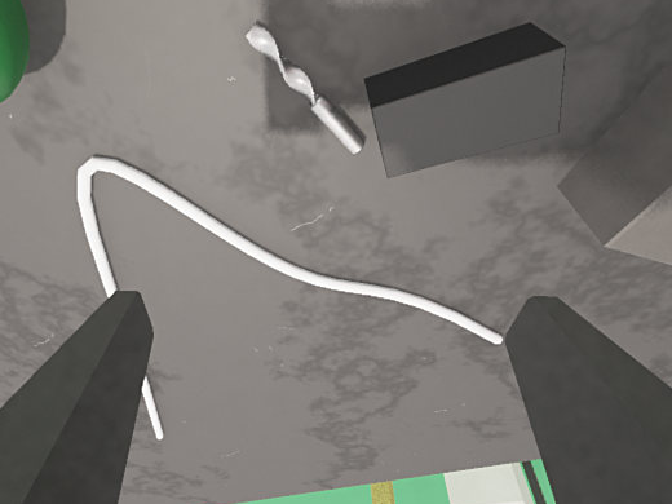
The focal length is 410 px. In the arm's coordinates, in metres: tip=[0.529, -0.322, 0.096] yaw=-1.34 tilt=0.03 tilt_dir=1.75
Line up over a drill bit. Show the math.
Drill bit: pixel (306, 89)
Going straight down, the gripper lands at: (321, 114)
Error right in the image ≈ -0.007 m
Error up in the image ≈ 0.011 m
Image right, in the arm's axes = (cos(yaw), sin(yaw)) = (cos(-1.34), sin(-1.34)) = (0.229, -0.973)
Image up, in the arm's axes = (-sin(yaw), cos(yaw)) = (0.973, 0.229)
Move = error right × image right + error up × image up = -0.007 × (0.229, -0.973) + 0.011 × (0.973, 0.229) = (0.009, 0.009) m
New position = tip + move = (0.529, -0.322) + (0.009, 0.009) = (0.538, -0.313) m
Length of the move = √(0.009² + 0.009²) = 0.013 m
Already lined up (within 0.02 m)? 0.013 < 0.02, so yes
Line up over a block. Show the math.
Block: pixel (468, 100)
Going straight down, the gripper lands at: (321, 114)
Error right in the image ≈ 0.052 m
Error up in the image ≈ 0.017 m
Image right, in the arm's axes = (cos(yaw), sin(yaw)) = (cos(-1.34), sin(-1.34)) = (0.229, -0.973)
Image up, in the arm's axes = (-sin(yaw), cos(yaw)) = (0.973, 0.229)
Move = error right × image right + error up × image up = 0.052 × (0.229, -0.973) + 0.017 × (0.973, 0.229) = (0.028, -0.047) m
New position = tip + move = (0.529, -0.322) + (0.028, -0.047) = (0.557, -0.369) m
Length of the move = √(0.028² + (-0.047)²) = 0.055 m
Already lined up (within 0.02 m)? 0.055 ≥ 0.02, so no
